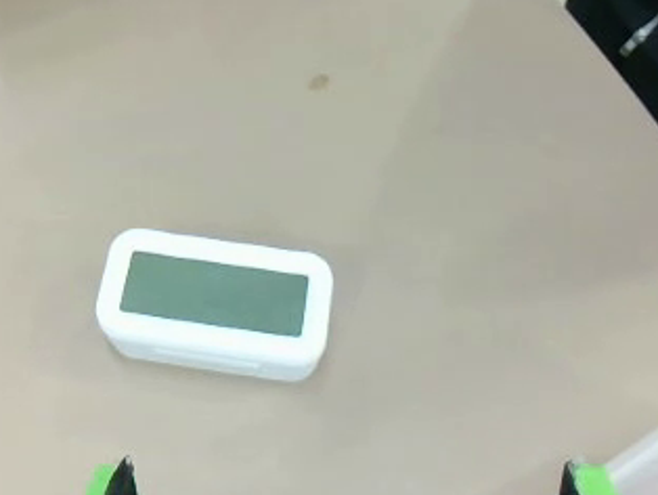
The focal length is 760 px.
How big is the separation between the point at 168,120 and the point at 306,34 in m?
0.13

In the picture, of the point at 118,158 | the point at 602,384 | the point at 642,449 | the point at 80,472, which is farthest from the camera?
the point at 118,158

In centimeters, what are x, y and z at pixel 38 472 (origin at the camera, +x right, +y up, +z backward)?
(-17.7, -13.7, -42.8)

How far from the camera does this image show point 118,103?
545 mm

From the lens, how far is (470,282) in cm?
51.3

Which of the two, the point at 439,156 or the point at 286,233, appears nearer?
the point at 286,233

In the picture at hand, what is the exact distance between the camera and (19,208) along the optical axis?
0.50m

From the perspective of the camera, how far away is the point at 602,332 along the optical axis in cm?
50.7

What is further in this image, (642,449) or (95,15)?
(95,15)

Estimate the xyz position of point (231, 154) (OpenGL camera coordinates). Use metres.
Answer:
(-0.069, 0.066, -0.536)

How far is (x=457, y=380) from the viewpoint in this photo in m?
0.48

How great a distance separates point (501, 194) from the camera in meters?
0.55

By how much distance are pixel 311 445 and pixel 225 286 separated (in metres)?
0.11

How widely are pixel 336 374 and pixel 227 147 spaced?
0.592 ft

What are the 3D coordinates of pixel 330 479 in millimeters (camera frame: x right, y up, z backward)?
(1, -140, -447)

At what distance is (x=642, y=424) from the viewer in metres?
0.48

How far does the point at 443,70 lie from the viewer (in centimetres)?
58.9

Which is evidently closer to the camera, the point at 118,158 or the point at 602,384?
the point at 602,384

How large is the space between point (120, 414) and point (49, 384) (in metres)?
0.05

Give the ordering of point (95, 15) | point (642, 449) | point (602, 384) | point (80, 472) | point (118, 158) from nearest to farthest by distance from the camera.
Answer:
point (642, 449) < point (80, 472) < point (602, 384) < point (118, 158) < point (95, 15)

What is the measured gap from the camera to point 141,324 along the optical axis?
1.401ft

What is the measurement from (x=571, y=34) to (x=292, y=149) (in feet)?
0.90
